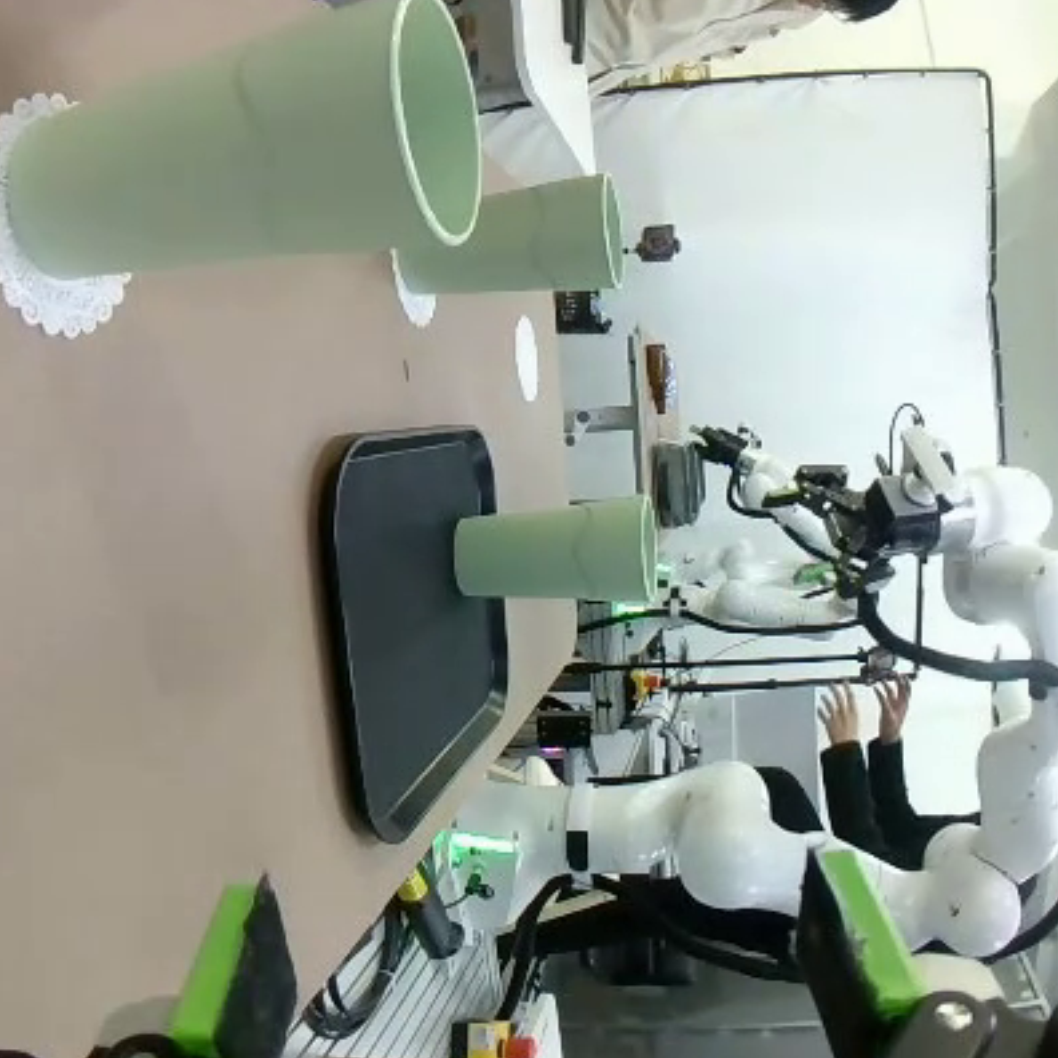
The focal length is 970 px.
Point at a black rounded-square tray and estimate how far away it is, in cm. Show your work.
Position in the image: (418, 650)
Opposite edges: (402, 434), (431, 804)
Size in the image = √((431 - 402)² + (804 - 434)²) = 371 px
True size ≈ 26.5 cm
Distance = focal length · true size / size in the image = 970 · 26.5 / 371 = 69.3 cm
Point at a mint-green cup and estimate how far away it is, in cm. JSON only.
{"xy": [329, 132], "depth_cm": 25.5}
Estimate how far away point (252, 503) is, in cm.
47.5
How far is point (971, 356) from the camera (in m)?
3.55
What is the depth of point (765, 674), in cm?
278.3
